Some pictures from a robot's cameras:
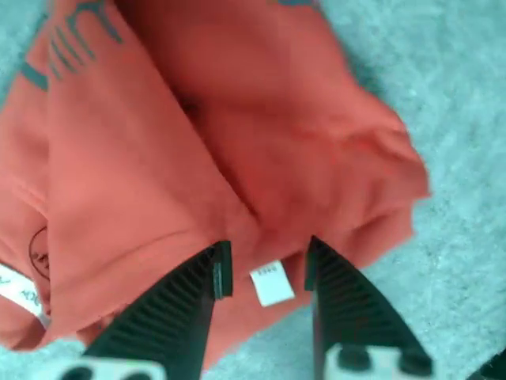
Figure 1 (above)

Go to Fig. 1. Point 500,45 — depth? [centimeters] 13.4
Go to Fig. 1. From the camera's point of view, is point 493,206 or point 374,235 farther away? point 493,206
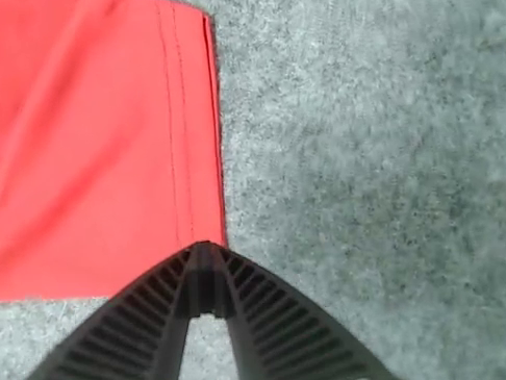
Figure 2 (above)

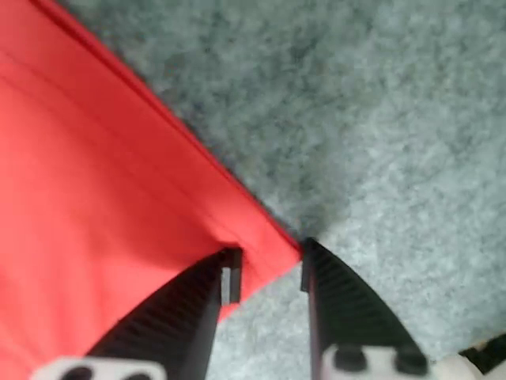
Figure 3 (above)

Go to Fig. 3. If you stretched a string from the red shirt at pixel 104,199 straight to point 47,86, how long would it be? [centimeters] 3.2
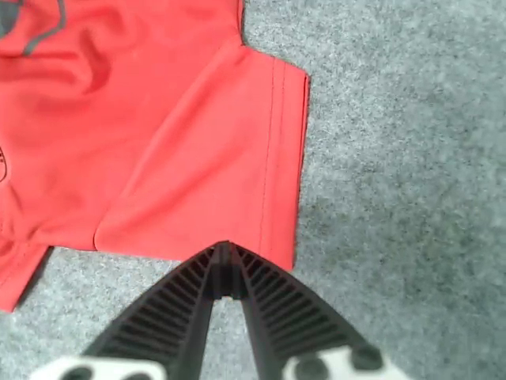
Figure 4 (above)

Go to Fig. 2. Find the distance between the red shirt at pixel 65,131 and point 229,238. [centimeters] 7.5
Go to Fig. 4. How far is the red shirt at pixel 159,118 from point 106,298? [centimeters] 10.2
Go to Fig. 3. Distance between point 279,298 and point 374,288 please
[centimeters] 4.0
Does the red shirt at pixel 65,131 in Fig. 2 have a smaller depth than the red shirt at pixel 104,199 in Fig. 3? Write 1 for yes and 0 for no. 0
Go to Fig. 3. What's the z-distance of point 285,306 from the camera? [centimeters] 14.0
